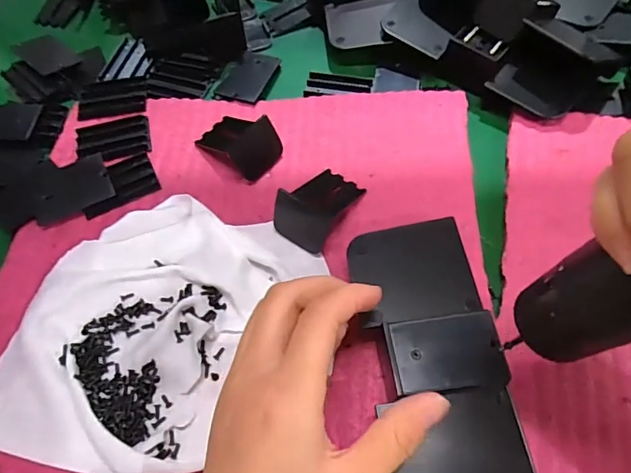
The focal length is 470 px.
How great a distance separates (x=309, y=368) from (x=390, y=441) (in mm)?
47

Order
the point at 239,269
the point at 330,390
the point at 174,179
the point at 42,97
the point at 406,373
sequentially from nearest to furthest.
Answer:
1. the point at 406,373
2. the point at 330,390
3. the point at 239,269
4. the point at 174,179
5. the point at 42,97

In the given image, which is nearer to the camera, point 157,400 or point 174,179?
point 157,400

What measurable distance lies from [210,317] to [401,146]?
0.180m

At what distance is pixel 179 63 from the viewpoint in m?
0.404

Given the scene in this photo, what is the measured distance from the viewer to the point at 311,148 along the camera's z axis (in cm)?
34.9

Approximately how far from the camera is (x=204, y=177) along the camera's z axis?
0.341 meters

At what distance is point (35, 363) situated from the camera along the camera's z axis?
275mm

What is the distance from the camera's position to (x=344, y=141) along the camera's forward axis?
350 millimetres

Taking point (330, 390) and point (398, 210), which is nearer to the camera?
point (330, 390)

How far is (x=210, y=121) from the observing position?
1.202ft

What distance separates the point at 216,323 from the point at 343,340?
0.077 metres

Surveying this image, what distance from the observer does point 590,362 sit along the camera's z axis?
0.265 m

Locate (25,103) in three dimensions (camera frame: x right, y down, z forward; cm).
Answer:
(-22.7, -10.5, 37.3)

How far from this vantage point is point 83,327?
28.5 cm

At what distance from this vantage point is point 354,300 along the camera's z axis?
22.4cm

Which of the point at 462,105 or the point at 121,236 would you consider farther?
the point at 462,105

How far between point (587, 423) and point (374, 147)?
214mm

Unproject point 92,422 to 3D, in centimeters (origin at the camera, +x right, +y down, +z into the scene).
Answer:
(-12.1, 10.1, 25.7)

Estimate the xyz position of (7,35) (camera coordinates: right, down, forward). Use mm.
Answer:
(-272, -177, 419)

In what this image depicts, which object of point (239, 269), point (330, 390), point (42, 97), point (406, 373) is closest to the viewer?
point (406, 373)

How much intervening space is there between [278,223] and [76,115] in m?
0.197

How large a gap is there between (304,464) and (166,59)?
349 mm
